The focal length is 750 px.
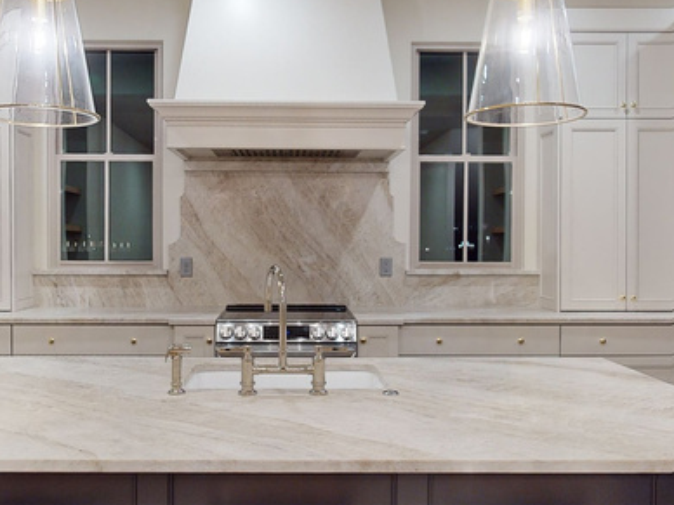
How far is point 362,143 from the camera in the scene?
3443mm

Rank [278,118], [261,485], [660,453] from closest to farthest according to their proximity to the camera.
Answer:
[660,453] < [261,485] < [278,118]

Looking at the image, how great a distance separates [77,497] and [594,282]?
3.03 m

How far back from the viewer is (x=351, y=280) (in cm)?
415

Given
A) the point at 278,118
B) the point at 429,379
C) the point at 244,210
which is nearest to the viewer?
the point at 429,379

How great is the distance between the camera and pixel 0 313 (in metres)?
3.73

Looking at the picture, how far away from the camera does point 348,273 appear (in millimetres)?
4148

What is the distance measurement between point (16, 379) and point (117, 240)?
7.78 feet

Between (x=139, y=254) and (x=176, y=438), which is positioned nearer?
(x=176, y=438)

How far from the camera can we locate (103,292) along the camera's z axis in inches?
162

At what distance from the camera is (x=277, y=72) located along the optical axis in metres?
3.51

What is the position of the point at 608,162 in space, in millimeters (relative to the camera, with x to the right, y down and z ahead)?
(1406, -475, 4017)

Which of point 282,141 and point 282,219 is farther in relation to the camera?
point 282,219

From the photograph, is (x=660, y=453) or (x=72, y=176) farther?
(x=72, y=176)

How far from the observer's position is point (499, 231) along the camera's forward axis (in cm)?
437

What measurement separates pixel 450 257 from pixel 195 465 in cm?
320

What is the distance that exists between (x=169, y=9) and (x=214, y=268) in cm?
148

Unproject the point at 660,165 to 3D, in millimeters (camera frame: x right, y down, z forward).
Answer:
(1672, -455, 4021)

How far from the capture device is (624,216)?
4.01 m

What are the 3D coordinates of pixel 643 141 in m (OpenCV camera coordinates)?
(1.58, -0.58, 4.02)

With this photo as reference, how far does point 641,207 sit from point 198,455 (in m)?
3.29

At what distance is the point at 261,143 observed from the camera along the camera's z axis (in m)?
3.39

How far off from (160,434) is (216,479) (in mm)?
299
